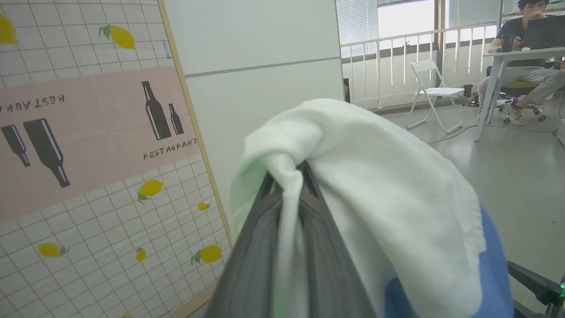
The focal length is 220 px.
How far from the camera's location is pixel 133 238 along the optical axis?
0.667 metres

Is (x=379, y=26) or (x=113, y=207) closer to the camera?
(x=113, y=207)

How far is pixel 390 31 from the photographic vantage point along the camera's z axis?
2.900 m

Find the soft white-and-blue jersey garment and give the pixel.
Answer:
[375, 190]

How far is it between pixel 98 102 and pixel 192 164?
12.38 inches

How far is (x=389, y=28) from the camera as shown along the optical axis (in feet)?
9.472

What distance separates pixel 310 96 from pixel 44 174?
105.1 cm

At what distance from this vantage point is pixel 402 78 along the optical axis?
305.8 cm

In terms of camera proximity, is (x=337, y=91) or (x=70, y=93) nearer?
(x=70, y=93)

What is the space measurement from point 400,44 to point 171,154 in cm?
334.1

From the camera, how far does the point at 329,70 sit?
121.2cm

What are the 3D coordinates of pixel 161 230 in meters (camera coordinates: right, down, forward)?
(-0.405, 0.266, 0.716)

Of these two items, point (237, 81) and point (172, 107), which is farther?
point (237, 81)

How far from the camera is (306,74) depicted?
110.9 centimetres

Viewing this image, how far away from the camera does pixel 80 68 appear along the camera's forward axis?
528 millimetres

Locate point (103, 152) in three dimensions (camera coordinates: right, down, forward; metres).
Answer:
(-0.498, 0.002, 0.586)

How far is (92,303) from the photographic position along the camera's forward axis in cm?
62.0

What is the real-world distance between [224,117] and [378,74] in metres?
2.984
